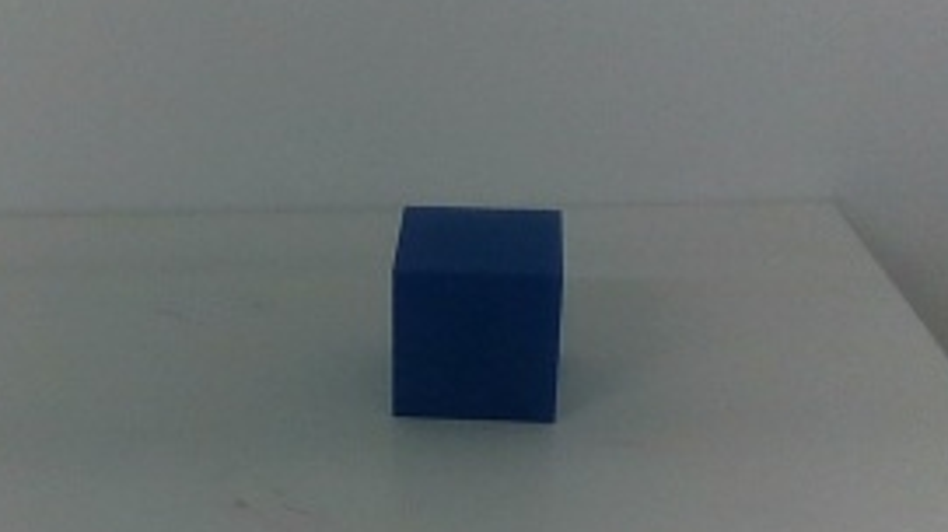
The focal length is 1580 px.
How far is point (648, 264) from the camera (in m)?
0.597
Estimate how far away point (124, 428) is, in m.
0.492
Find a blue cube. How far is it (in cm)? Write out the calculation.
Location: (477, 253)
Endpoints: (472, 419), (480, 213)
Apparent span = √((480 − 472)² + (419 − 213)²) = 206 px
True span ≈ 6.6 cm
Distance = focal length × true span ÷ apparent span = 1580 × 6.6 ÷ 206 = 50.6 cm
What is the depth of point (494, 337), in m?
0.472
